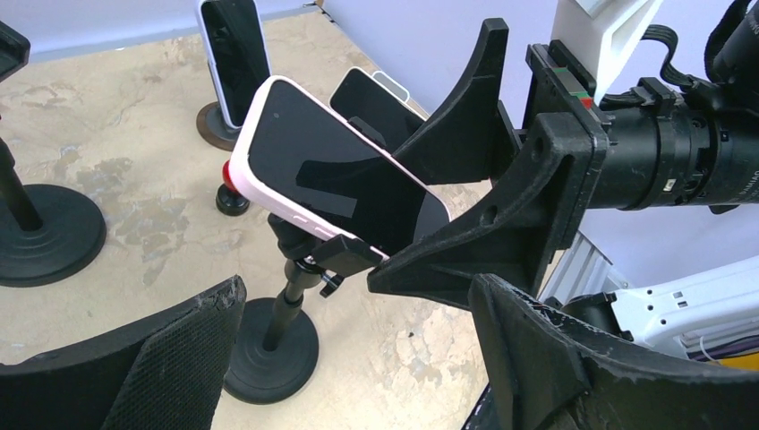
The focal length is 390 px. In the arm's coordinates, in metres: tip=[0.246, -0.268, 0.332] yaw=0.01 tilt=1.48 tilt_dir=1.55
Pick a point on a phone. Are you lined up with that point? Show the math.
Phone: at (311, 170)
Spot straight below the gripper: (254, 419)
Gap right in the image: about -0.025 m, after correcting for the viewing angle (in raw pixels, the point is right of the landing spot)
Gap up in the image: about 0.058 m
Image right, in the arm's axes = (cos(yaw), sin(yaw)) = (cos(0.01), sin(0.01)) = (1.000, 0.010)
Image up, in the arm's axes = (-sin(yaw), cos(yaw)) = (-0.010, 1.000)
Move = gap right * image right + gap up * image up = -0.025 * (1.000, 0.010) + 0.058 * (-0.010, 1.000) = (-0.026, 0.058) m
New position = tip + move = (0.246, -0.268) + (-0.026, 0.058) = (0.220, -0.210) m
Distance to move = sqrt((-0.026)^2 + 0.058^2) = 0.064 m
Lined up (within 0.02 m)? 0.064 >= 0.02, so no
